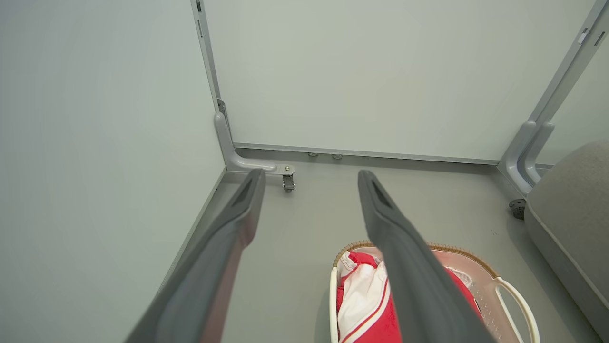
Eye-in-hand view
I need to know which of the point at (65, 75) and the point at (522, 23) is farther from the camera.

the point at (522, 23)

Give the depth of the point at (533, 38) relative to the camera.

0.556 m

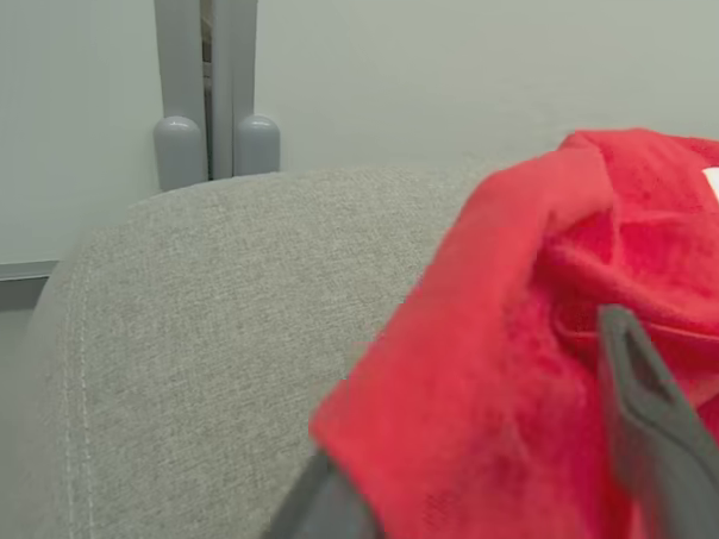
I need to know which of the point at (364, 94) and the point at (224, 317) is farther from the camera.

the point at (364, 94)

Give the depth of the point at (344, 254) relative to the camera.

0.287 m

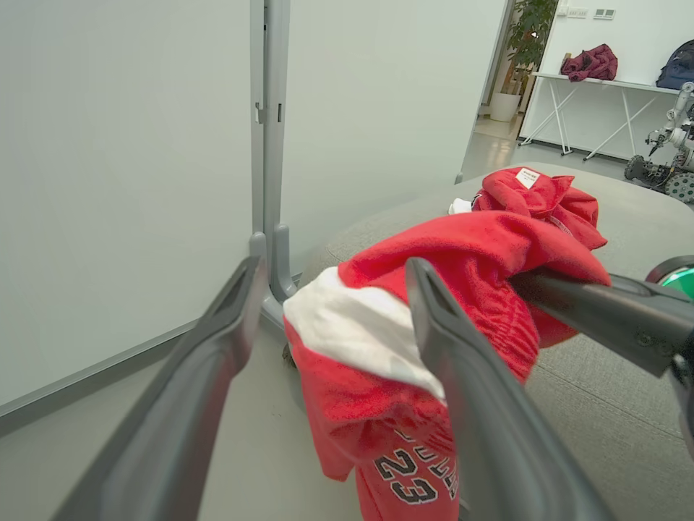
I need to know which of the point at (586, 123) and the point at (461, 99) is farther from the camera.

the point at (586, 123)

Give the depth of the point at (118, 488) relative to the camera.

0.049 m

